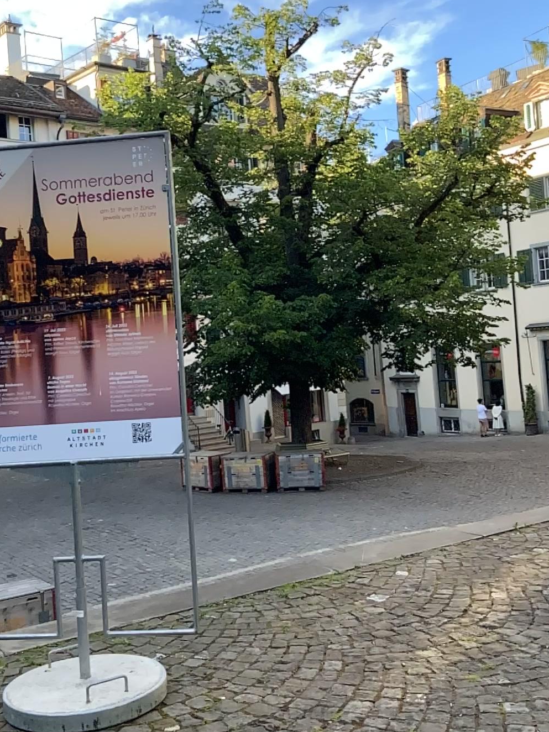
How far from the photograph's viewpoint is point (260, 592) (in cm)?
485

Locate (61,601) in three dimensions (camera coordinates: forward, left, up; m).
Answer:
(4.66, 1.10, -1.21)

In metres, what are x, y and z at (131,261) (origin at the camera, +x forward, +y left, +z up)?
(3.58, 0.58, 0.43)

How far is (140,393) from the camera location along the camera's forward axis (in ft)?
11.8

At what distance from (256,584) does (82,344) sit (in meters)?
1.93

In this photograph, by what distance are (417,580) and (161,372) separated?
2.16 meters

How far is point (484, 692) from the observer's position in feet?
11.2

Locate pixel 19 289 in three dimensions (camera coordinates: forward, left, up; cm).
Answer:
(361, 104, 31)

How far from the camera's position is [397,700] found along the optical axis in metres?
3.40

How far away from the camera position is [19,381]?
3626mm

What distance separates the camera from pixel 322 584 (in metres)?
4.92

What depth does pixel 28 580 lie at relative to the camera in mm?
4983

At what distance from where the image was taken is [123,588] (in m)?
4.76

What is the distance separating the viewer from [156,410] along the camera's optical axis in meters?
3.58
